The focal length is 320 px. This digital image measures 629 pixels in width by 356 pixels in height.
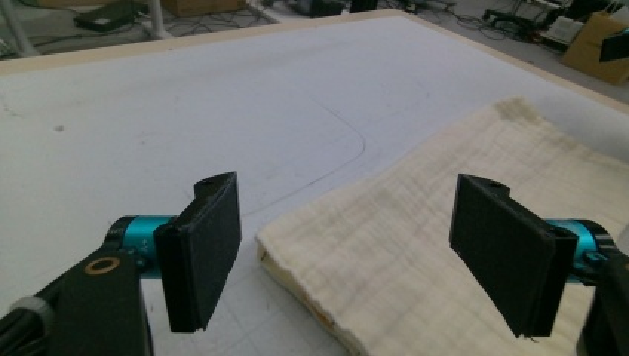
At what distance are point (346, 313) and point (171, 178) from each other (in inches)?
5.27

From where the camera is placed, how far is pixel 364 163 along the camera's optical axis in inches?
9.56

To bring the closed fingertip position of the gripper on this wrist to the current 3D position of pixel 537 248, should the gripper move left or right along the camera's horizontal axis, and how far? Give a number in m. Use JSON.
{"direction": "right", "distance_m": 0.037}

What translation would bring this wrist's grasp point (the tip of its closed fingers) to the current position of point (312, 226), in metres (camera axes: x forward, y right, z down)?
(0.070, -0.011, 0.020)

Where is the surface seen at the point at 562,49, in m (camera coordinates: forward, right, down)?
(2.729, 2.120, -1.099)

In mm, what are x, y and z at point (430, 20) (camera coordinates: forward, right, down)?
(2901, 1051, -1434)

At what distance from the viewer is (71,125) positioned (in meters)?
0.227

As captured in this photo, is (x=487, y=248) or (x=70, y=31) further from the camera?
(x=70, y=31)

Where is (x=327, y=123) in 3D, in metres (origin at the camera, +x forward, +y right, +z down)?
(0.275, 0.010, -0.046)

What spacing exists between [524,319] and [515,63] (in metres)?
0.546

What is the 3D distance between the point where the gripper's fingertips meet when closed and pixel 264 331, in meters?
0.077

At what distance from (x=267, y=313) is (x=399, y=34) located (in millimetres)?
450

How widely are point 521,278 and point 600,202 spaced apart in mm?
252

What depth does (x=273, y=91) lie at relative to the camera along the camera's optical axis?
0.302 m

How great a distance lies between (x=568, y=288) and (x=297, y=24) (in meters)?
0.429

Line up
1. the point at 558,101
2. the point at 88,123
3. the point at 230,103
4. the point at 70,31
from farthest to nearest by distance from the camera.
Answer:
the point at 70,31 > the point at 558,101 > the point at 230,103 > the point at 88,123

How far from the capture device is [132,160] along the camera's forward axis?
21.1 centimetres

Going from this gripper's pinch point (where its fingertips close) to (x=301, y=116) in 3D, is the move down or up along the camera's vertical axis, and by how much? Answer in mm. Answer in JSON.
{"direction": "up", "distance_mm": 60}

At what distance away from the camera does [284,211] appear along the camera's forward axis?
19.8cm

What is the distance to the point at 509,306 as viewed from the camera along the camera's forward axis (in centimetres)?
7.4

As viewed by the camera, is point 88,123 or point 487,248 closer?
point 487,248

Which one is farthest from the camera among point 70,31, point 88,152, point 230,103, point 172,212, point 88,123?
point 70,31

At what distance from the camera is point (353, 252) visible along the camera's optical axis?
7.20 inches

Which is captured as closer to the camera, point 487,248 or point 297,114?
point 487,248

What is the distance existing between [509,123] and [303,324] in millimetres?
286

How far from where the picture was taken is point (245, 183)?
21.0 centimetres

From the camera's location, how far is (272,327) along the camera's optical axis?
0.147 m
